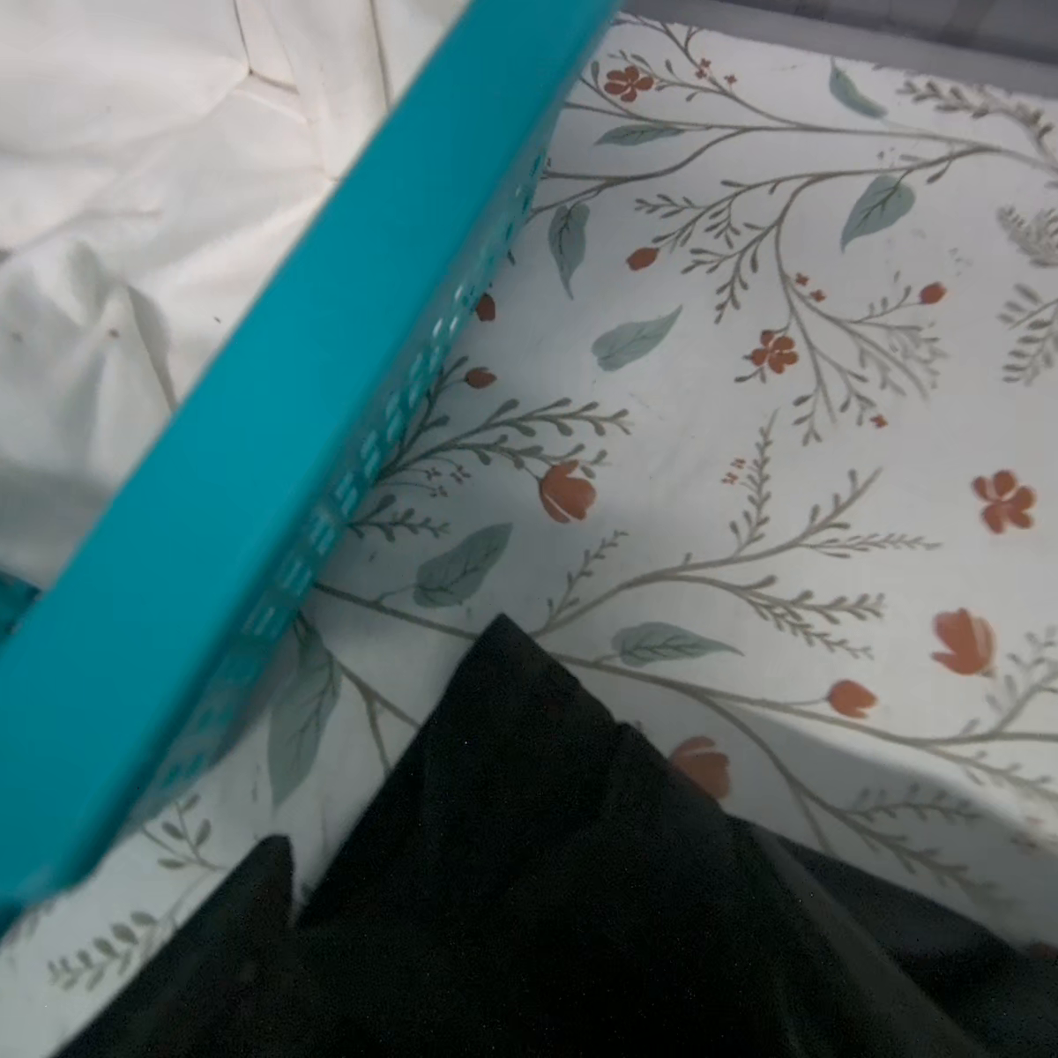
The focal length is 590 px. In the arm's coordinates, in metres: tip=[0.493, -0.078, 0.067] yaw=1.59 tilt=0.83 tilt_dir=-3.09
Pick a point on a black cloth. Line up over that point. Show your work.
Black cloth: at (775, 957)
Spot straight below the gripper: (506, 859)
Offset right in the image ≈ 0.037 m
Offset up in the image ≈ -0.009 m
Image right, in the arm's axes = (cos(yaw), sin(yaw)) = (cos(1.59), sin(1.59)) = (-0.019, 1.000)
Image up, in the arm's axes = (-sin(yaw), cos(yaw)) = (-1.000, -0.019)
Move = offset right × image right + offset up × image up = 0.037 × (-0.019, 1.000) + (-0.009) × (-1.000, -0.019) = (0.008, 0.037) m
Target = tip + move = (0.493, -0.078) + (0.008, 0.037) = (0.501, -0.041) m
Length of the move = √(0.008² + 0.037²) = 0.038 m
Lined up to begin with (within 0.02 m)? 0.038 ≥ 0.02, so no
